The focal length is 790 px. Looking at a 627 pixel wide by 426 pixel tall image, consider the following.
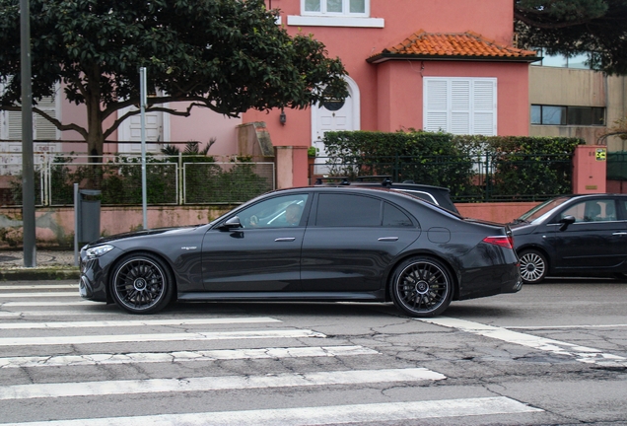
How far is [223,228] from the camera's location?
9289 mm

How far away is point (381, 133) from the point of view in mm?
18625

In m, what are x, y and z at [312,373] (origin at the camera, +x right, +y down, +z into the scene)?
(-0.01, 1.34, 6.60)

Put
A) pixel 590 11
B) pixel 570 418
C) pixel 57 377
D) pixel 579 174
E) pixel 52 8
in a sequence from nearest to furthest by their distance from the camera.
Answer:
pixel 570 418, pixel 57 377, pixel 52 8, pixel 579 174, pixel 590 11

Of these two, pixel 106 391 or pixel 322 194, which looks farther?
pixel 322 194

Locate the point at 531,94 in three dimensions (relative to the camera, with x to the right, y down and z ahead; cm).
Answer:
(977, -531, 3538)

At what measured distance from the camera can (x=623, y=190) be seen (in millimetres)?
24094

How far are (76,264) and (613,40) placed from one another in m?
20.7

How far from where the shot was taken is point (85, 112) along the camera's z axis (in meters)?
21.2

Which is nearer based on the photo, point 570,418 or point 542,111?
point 570,418

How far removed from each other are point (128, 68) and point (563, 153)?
11.0 meters

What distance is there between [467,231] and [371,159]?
9379mm

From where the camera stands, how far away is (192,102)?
1900cm

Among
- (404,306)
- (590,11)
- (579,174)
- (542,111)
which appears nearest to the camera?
(404,306)

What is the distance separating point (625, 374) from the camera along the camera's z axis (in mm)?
6703

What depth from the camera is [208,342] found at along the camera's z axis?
7.76 metres

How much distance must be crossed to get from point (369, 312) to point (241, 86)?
8326 mm

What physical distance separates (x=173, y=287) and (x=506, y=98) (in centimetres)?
1624

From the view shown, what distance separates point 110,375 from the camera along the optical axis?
647 centimetres

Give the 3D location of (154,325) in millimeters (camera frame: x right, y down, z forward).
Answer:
(-1733, 1229, 8609)

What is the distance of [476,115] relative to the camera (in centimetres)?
2305

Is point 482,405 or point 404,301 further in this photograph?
point 404,301

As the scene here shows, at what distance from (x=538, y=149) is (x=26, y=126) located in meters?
12.3
